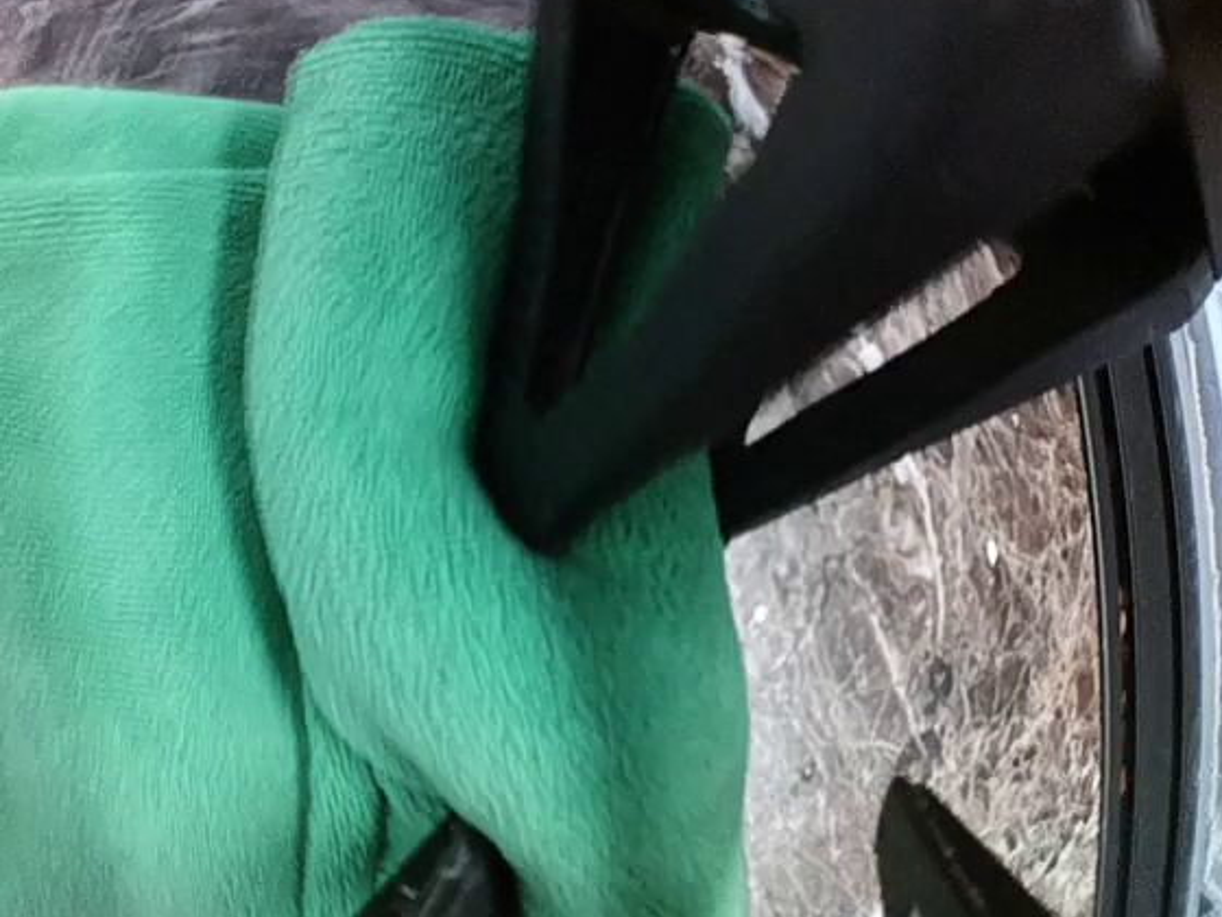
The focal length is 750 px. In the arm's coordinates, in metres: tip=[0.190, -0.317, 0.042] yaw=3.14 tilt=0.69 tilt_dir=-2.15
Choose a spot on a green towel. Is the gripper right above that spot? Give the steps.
Green towel: at (241, 603)
Going straight down, the gripper lands at: (697, 827)
Gap right in the image ≈ -0.059 m
Gap up in the image ≈ 0.032 m
Image right, in the arm's axes = (cos(yaw), sin(yaw)) = (cos(3.14), sin(3.14)) = (-1.000, 0.002)
Image up, in the arm's axes = (-sin(yaw), cos(yaw)) = (-0.002, -1.000)
Move = gap right × image right + gap up × image up = -0.059 × (-1.000, 0.002) + 0.032 × (-0.002, -1.000) = (0.059, -0.032) m
Target = tip + move = (0.190, -0.317) + (0.059, -0.032) = (0.249, -0.349) m
Distance to move = √(0.059² + (-0.032)²) = 0.067 m
Lined up (within 0.02 m)? 0.067 ≥ 0.02, so no
